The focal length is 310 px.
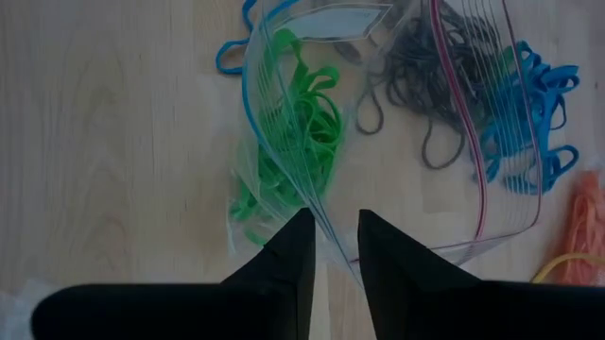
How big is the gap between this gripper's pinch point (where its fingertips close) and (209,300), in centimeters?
7.7

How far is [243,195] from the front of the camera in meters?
0.209

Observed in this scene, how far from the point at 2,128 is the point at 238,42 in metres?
0.147

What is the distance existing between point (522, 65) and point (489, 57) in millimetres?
28

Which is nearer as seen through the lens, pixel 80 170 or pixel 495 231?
pixel 80 170

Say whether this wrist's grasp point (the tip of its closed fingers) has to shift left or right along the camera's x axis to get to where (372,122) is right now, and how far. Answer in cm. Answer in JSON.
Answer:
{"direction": "right", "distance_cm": 4.3}

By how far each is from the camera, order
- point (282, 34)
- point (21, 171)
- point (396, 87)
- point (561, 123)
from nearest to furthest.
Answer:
1. point (21, 171)
2. point (282, 34)
3. point (396, 87)
4. point (561, 123)

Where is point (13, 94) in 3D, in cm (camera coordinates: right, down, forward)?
(-16.7, -4.4, 17.4)

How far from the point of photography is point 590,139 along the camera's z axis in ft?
1.027

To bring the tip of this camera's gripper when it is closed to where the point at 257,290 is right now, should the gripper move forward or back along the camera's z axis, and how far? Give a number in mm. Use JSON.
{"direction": "back", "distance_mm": 72}

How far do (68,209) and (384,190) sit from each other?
21.2 cm

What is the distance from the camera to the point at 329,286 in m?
0.225

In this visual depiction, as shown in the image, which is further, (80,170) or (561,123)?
(561,123)

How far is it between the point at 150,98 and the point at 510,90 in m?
0.289

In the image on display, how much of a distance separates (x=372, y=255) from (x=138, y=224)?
0.532ft

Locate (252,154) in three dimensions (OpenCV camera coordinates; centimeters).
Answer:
(-3.5, -1.2, 21.1)

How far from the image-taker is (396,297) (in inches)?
2.70

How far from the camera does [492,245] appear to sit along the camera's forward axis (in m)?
0.271

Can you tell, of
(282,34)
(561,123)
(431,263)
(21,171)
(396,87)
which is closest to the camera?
(431,263)

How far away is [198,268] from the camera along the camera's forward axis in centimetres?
19.9

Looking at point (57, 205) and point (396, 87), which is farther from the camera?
point (396, 87)

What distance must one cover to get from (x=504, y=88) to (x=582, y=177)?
135mm

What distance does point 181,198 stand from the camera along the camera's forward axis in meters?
0.198

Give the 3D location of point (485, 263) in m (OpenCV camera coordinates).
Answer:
(0.159, 0.080, 0.268)

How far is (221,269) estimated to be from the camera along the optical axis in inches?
8.00

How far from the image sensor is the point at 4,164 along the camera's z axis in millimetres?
172

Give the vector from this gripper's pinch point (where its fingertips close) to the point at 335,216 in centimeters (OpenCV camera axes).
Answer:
(1.2, 1.4, 11.9)
